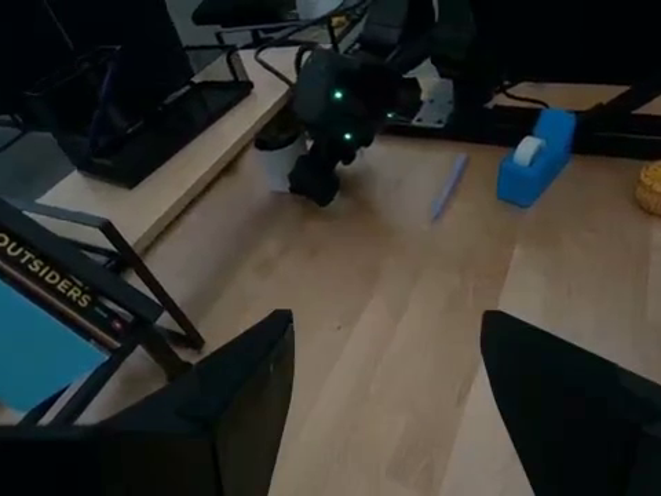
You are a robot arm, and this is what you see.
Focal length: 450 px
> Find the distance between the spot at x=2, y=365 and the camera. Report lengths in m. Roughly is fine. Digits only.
0.38
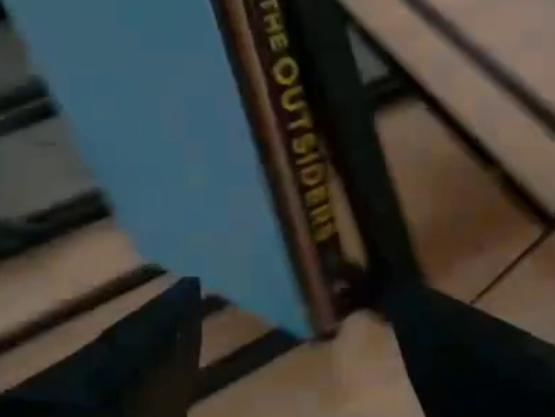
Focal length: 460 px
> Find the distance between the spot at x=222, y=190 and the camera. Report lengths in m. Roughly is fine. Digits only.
0.20
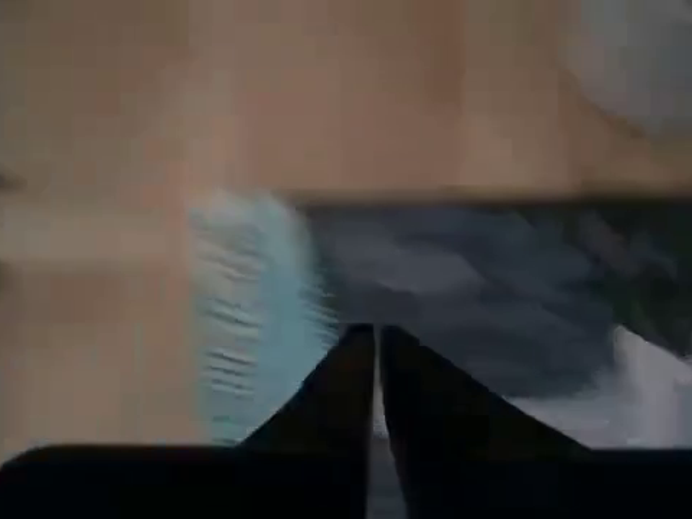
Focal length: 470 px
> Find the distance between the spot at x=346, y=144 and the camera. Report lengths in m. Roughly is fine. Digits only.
0.21
